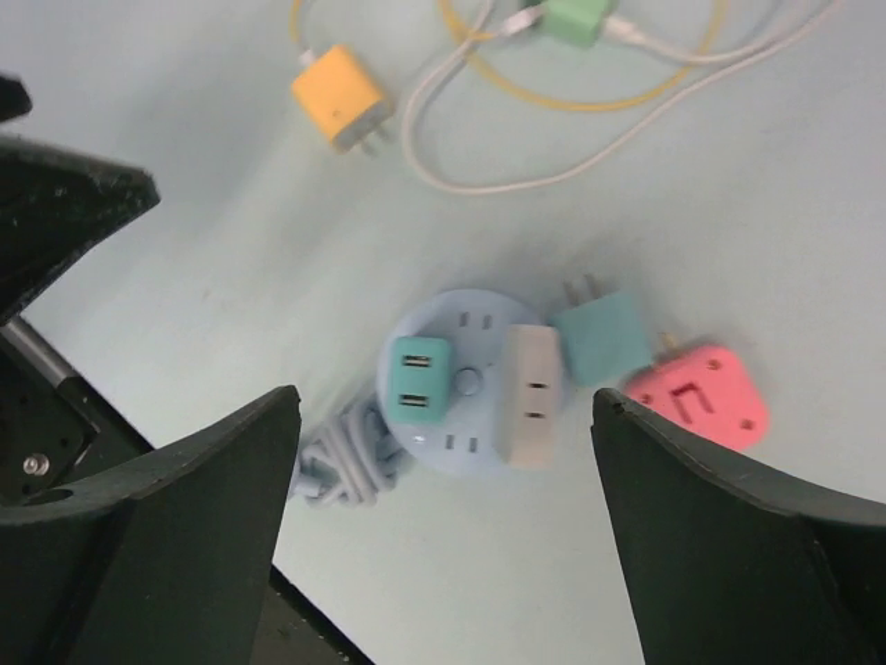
how much distance between gripper fingers and the white adapter at x=530, y=360
A) 26.7cm
B) 15.4cm
C) 8.9cm
D) 5.2cm
Answer: C) 8.9cm
What side-to-side motion aligns the claw with the pink square plug at x=702, y=388?
A) 13.6cm right
B) 13.6cm left
Answer: A) 13.6cm right
What is the current distance between the fingertips and the light teal plug at x=420, y=374?
A) 15.3cm
B) 6.4cm
C) 23.7cm
D) 9.9cm
Answer: D) 9.9cm
What is the projected distance from the fingertips to the pink square plug at x=702, y=388 along the approach direction?
A) 7.8cm
B) 3.1cm
C) 2.0cm
D) 4.9cm
Answer: A) 7.8cm
